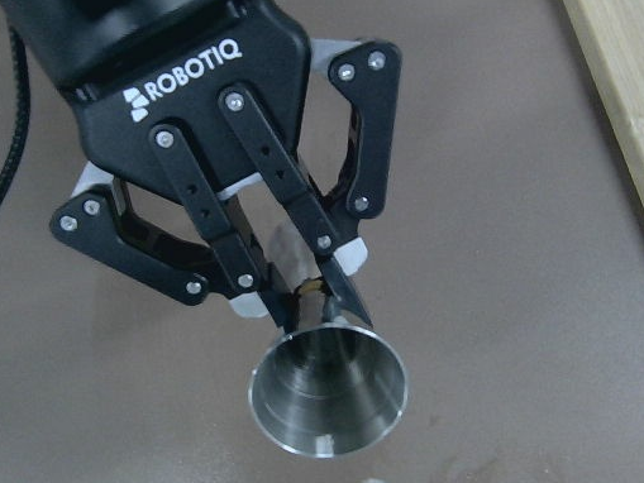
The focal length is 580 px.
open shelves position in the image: Not in frame
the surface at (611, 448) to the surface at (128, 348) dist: 28.5 cm
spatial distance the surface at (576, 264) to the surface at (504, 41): 14.1 cm
